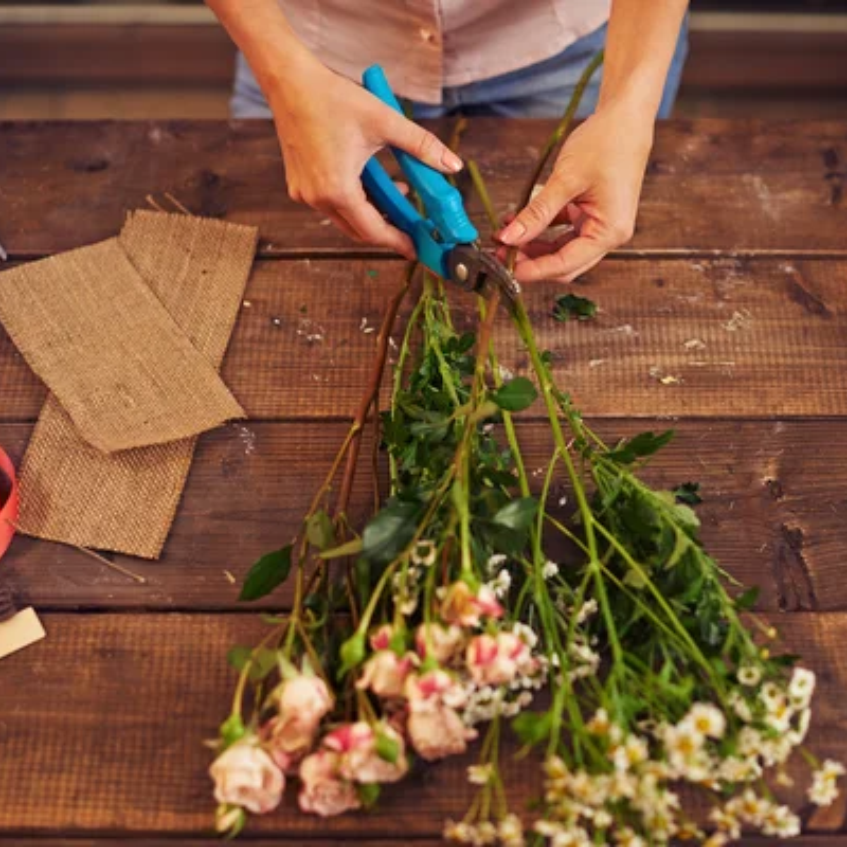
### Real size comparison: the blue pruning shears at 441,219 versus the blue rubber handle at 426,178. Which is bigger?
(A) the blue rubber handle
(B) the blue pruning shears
B

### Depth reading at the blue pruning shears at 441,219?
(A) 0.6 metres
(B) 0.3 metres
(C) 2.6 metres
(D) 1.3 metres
D

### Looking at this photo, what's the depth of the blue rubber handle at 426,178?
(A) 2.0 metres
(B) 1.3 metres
B

